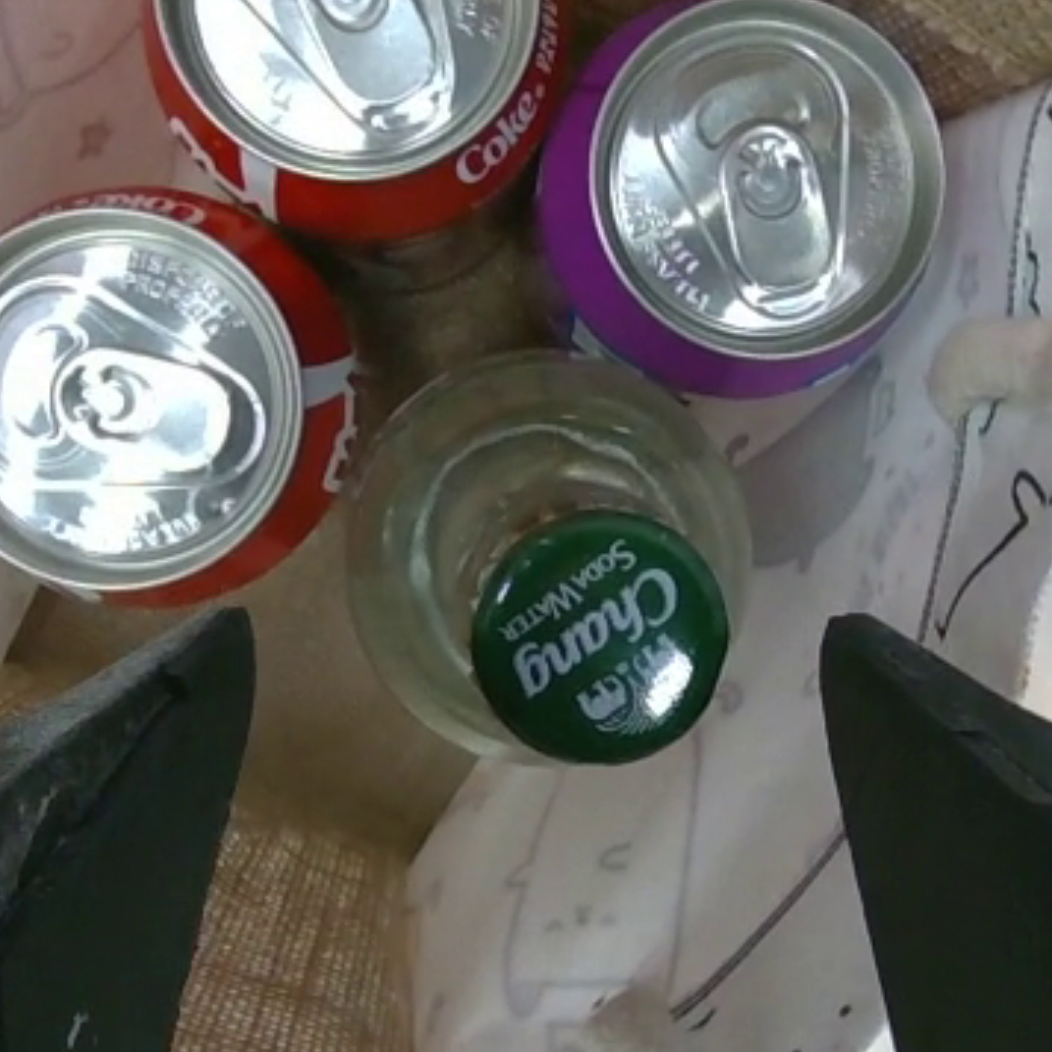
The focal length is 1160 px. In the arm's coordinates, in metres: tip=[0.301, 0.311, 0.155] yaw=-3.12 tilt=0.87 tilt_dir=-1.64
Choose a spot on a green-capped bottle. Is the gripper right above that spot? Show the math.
Green-capped bottle: at (546, 528)
Where the gripper would land: (539, 629)
Offset right in the image ≈ -0.002 m
Offset up in the image ≈ 0.015 m
Image right, in the arm's axes = (cos(yaw), sin(yaw)) = (cos(-3.12), sin(-3.12)) = (-1.000, -0.022)
Image up, in the arm's axes = (-sin(yaw), cos(yaw)) = (0.022, -1.000)
Move = offset right * image right + offset up * image up = -0.002 * (-1.000, -0.022) + 0.015 * (0.022, -1.000) = (0.002, -0.015) m
Target = tip + move = (0.301, 0.311) + (0.002, -0.015) = (0.303, 0.296) m
Distance to move = sqrt(0.002^2 + (-0.015)^2) = 0.015 m
Lined up (within 0.02 m)? 0.015 < 0.02, so yes
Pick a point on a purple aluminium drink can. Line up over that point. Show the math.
Purple aluminium drink can: at (741, 160)
Where the gripper would land: (539, 629)
Offset right in the image ≈ 0.031 m
Offset up in the image ≈ 0.065 m
Image right, in the arm's axes = (cos(yaw), sin(yaw)) = (cos(-3.12), sin(-3.12)) = (-1.000, -0.022)
Image up, in the arm's axes = (-sin(yaw), cos(yaw)) = (0.022, -1.000)
Move = offset right * image right + offset up * image up = 0.031 * (-1.000, -0.022) + 0.065 * (0.022, -1.000) = (-0.030, -0.066) m
Target = tip + move = (0.301, 0.311) + (-0.030, -0.066) = (0.271, 0.245) m
Distance to move = sqrt((-0.030)^2 + (-0.066)^2) = 0.072 m
Lined up already (within 0.02 m)? 0.072 >= 0.02, so no
